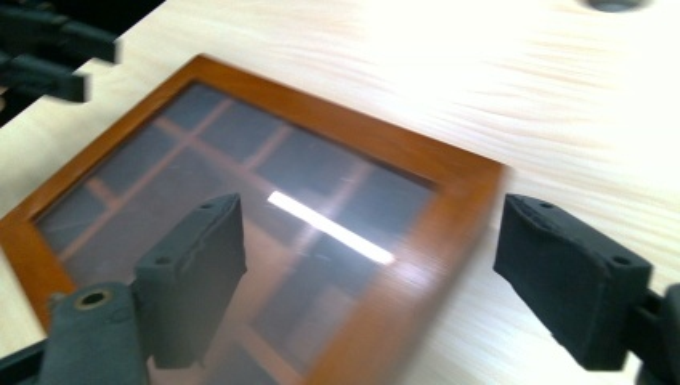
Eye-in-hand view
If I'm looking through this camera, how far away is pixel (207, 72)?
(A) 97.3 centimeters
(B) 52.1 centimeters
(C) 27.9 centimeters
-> C
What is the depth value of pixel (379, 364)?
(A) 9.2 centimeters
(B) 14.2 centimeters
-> B
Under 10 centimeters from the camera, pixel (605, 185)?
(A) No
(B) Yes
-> A
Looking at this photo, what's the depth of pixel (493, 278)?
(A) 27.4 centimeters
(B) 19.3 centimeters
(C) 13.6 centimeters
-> B
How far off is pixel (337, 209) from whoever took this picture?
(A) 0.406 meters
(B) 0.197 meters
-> B
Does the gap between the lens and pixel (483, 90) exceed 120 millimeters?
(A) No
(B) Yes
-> B
